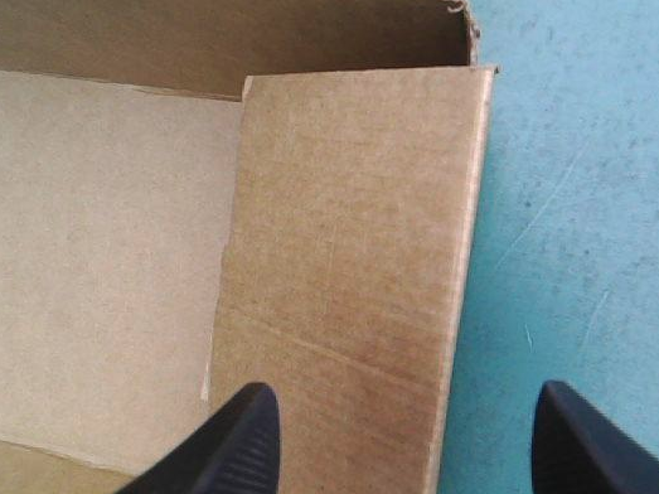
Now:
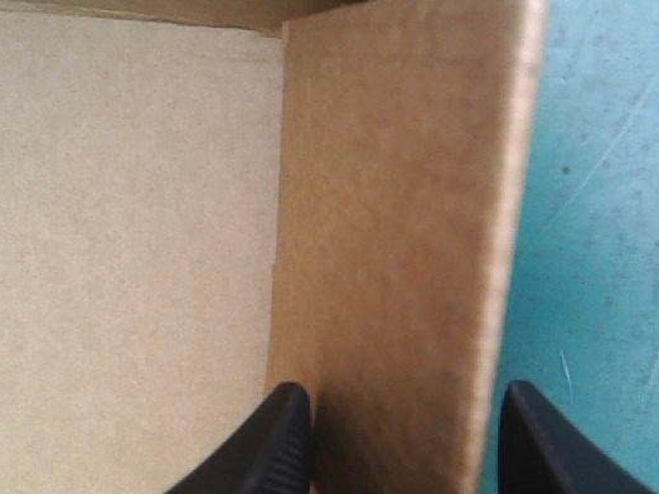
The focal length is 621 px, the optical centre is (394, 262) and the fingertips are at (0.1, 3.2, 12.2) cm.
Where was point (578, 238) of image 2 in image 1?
[537, 248]
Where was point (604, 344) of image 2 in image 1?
[553, 319]
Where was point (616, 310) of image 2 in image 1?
[561, 296]
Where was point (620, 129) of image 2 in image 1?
[561, 179]
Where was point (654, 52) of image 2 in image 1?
[580, 134]
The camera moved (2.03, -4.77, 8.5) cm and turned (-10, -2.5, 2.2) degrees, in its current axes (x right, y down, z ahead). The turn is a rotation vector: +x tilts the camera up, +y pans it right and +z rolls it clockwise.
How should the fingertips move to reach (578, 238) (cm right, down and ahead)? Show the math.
In image 1: (537, 248)
Lens distortion: small
Corrected for the turn = (537, 248) rotated by (10, 2.5, -2.2) degrees = (566, 131)
Shift in y = 131 − 238 = -107 px
Pixels from centre = 131 − 262 = -131 px
Depth = (focal length × move down − pixels from centre × move ahead) ÷ shift = (621 × (-4.77) − (-131) × 8.5) ÷ (-107) = (-2962.17 − (-1113.5)) ÷ (-107) = -1848.67 ÷ (-107) = 17.3 cm
Right of the camera = (x − centre x) × depth ÷ focal length = (578 − 394) × 17.3 ÷ 621 = 5.1 cm
Down from the camera = (y − centre y) × depth ÷ focal length = (238 − 262) × 17.3 ÷ 621 = -0.7 cm
Offset = (right, down, depth) − fingertips = (5.1, -0.7, 17.3) − (0.1, 3.2, 12.2) = (5.0, -3.9, 5.1) cm
Between the fingers? no
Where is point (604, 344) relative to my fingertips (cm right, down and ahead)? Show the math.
In image 1: (553, 319)
Lens distortion: small
Corrected for the turn = (553, 319) rotated by (10, 2.5, -2.2) degrees = (582, 204)
Shift in y = 204 − 344 = -140 px
Pixels from centre = 204 − 262 = -58 px
Depth = (focal length × move down − pixels from centre × move ahead) ÷ shift = (621 × (-4.77) − (-58) × 8.5) ÷ (-140) = (-2962.17 − (-493)) ÷ (-140) = -2469.17 ÷ (-140) = 17.6 cm
Right of the camera = (x − centre x) × depth ÷ focal length = (604 − 394) × 17.6 ÷ 621 = 6.0 cm
Down from the camera = (y − centre y) × depth ÷ focal length = (344 − 262) × 17.6 ÷ 621 = 2.3 cm
Offset = (right, down, depth) − fingertips = (6.0, 2.3, 17.6) − (0.1, 3.2, 12.2) = (5.9, -0.9, 5.4) cm
Between the fingers? no
